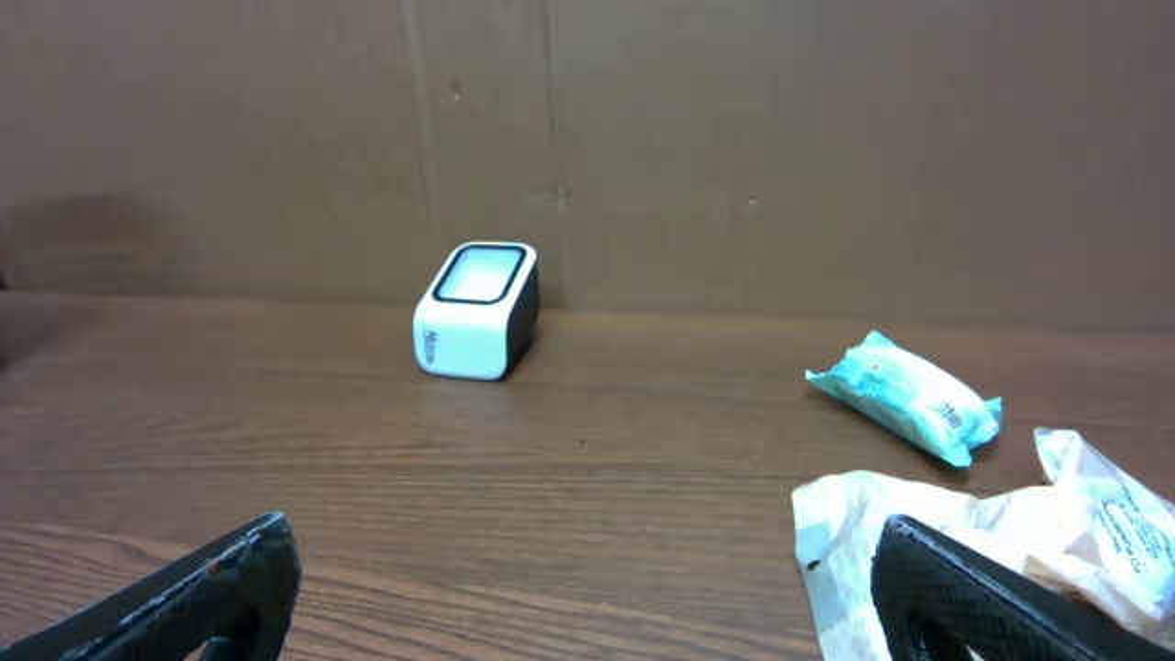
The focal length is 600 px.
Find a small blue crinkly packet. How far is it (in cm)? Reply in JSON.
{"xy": [895, 386], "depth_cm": 40.4}
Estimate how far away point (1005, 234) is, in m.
0.54
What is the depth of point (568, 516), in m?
0.36
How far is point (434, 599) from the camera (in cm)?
31.3
